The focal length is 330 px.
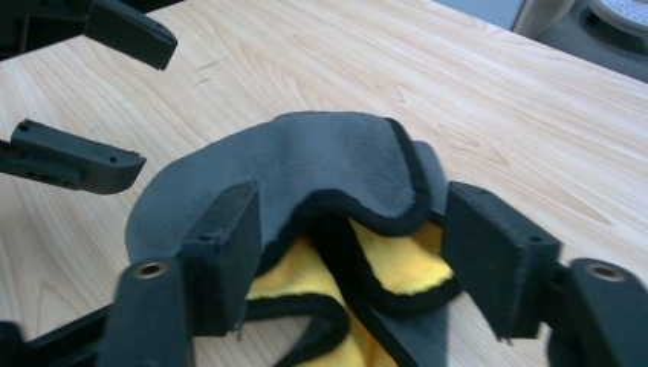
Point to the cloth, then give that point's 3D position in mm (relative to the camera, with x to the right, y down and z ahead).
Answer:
(306,162), at (-7, -10, 148)

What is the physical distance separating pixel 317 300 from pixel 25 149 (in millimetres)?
119

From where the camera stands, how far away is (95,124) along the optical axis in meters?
0.276

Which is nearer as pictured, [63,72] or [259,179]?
[259,179]

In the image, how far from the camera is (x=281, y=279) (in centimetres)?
13.4

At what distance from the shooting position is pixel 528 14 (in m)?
1.246

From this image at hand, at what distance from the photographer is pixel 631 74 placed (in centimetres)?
129.3

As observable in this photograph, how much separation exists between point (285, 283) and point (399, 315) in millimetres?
59

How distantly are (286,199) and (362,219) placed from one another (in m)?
0.033

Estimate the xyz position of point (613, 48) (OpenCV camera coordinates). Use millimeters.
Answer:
(1243, -581, 1408)

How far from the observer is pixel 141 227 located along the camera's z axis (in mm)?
168

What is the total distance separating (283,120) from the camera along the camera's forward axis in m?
0.178

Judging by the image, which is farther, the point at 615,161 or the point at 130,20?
the point at 615,161

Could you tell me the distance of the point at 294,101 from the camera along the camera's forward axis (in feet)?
0.960

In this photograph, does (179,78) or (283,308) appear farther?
(179,78)

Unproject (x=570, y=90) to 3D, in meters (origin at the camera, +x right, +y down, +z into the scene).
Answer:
(0.227, -0.085, 0.301)

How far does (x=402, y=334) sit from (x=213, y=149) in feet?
0.444

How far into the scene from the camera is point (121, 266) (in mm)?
198
